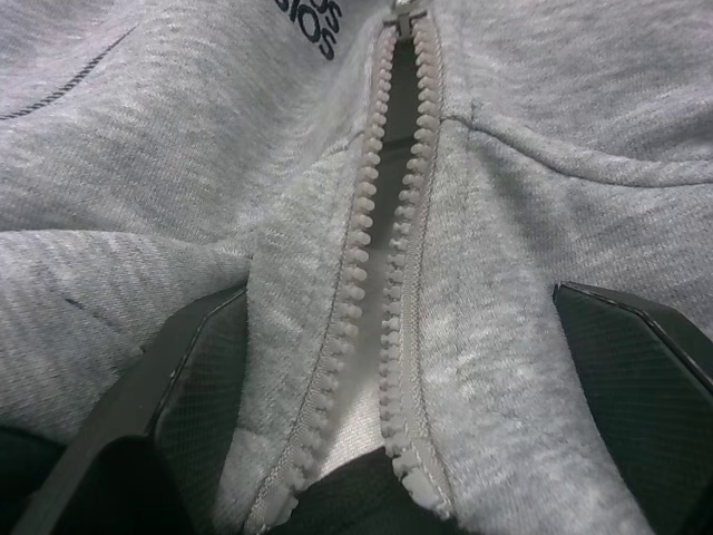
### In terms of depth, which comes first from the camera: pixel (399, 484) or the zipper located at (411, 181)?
pixel (399, 484)

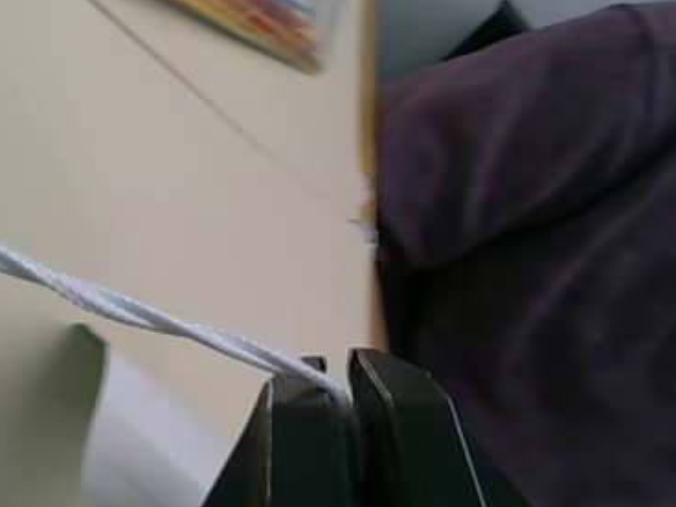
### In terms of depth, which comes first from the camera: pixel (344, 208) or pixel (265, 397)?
pixel (265, 397)

